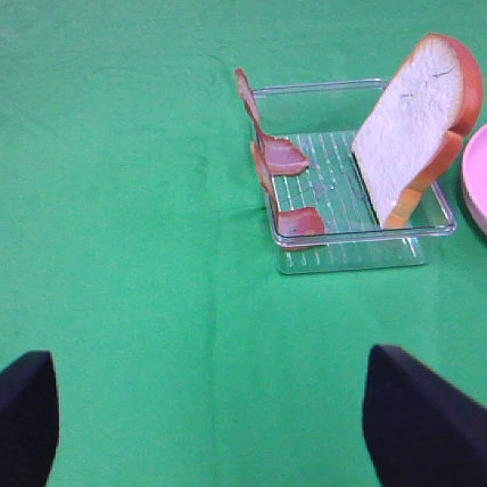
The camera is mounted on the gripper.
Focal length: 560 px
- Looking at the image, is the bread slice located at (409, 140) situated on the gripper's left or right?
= right
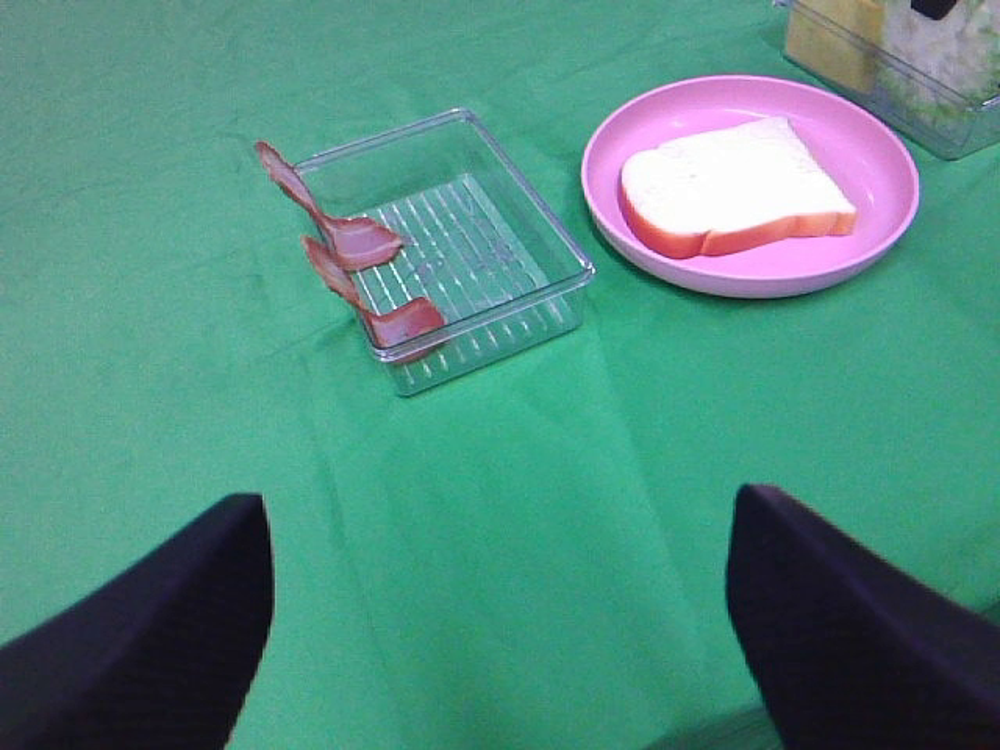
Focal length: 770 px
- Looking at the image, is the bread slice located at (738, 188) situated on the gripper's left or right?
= right
